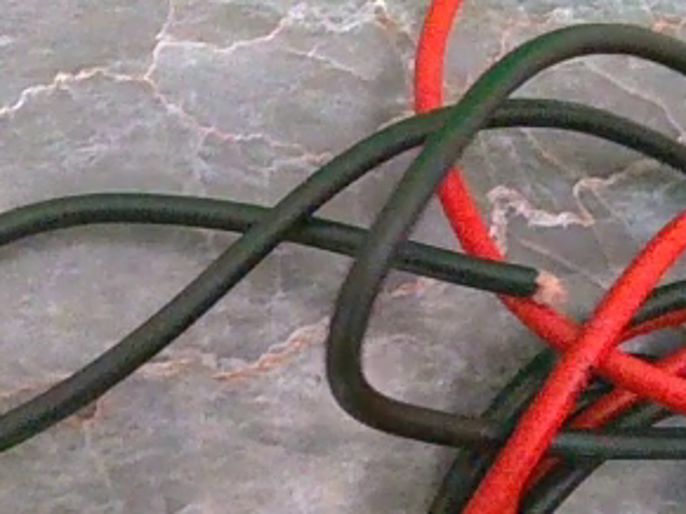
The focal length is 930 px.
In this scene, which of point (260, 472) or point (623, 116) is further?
point (623, 116)

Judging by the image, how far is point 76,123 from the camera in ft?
0.34

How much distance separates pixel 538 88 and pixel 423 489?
54 mm

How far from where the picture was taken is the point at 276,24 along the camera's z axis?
0.374 feet

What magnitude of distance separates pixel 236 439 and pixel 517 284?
3.6cm

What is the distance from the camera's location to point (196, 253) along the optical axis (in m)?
0.10

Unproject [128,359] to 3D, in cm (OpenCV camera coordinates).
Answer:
(-2.3, 1.1, 9.7)

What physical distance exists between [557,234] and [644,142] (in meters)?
0.02

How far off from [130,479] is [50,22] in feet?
0.17

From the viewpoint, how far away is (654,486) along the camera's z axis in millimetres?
115

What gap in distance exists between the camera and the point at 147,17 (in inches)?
4.29

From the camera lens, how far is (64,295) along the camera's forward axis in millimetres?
98

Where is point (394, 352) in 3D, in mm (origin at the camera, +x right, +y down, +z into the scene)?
(6, 11, 109)

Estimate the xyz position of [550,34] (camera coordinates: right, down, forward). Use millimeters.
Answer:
(25, -27, 116)

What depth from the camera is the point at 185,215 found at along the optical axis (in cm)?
10.2

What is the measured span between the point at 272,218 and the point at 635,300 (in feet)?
0.13

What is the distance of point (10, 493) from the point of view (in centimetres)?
9.2

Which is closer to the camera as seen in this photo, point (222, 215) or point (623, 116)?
point (222, 215)

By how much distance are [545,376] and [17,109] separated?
0.07 meters

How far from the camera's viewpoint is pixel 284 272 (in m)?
0.11
